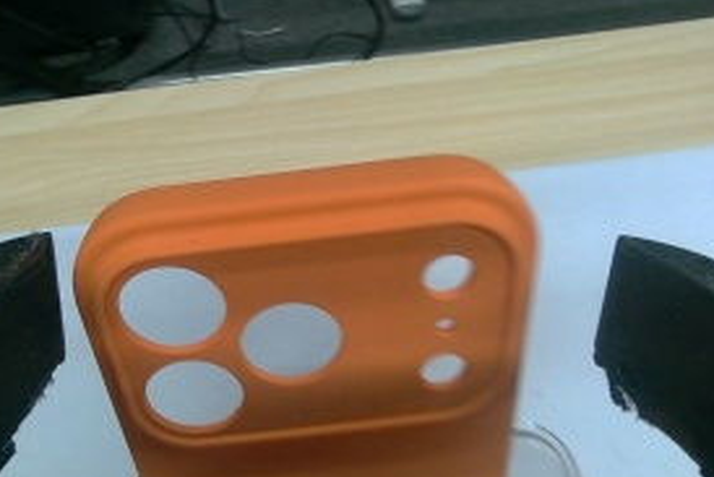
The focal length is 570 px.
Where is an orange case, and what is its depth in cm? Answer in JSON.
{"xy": [353, 447], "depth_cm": 10.8}
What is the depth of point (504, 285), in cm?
9.2
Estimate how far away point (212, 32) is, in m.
1.31
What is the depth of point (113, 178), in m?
0.29
